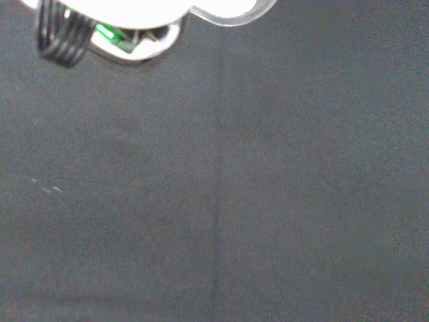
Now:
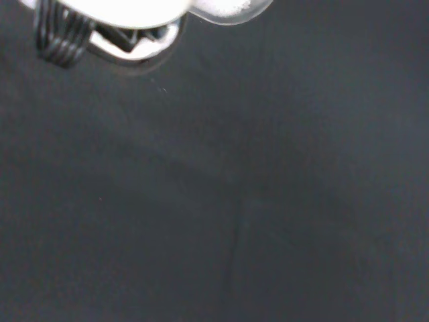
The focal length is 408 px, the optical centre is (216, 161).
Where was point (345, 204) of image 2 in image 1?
[419, 283]
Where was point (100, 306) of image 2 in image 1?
out of view
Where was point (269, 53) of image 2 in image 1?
[237, 89]
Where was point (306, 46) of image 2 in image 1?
[295, 64]
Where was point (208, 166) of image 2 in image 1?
[150, 292]
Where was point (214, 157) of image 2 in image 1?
[161, 273]
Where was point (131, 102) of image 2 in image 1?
[2, 229]
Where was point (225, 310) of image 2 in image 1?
out of view
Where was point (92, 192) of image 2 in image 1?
out of view
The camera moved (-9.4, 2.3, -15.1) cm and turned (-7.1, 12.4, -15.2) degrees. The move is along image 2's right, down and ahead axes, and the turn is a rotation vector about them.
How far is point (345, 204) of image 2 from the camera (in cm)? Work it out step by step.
In image 1: (419, 283)
Lens distortion: small
With the camera's turn undone = (419, 283) rotated by (7.1, -12.4, 15.2) degrees = (286, 256)
Shift in x = 286 − 345 = -59 px
Pixels from centre = 286 − 216 = 70 px
Depth = (focal length × move right − pixels from centre × move ahead) ÷ shift = (408 × (-9.4) − 70 × (-15.1)) ÷ (-59) = (-3835.2 − (-1057)) ÷ (-59) = -2778.2 ÷ (-59) = 47.1 cm
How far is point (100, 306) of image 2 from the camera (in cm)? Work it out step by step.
In image 1: out of view, so can't triangulate
Depth ≈ 29.2 cm
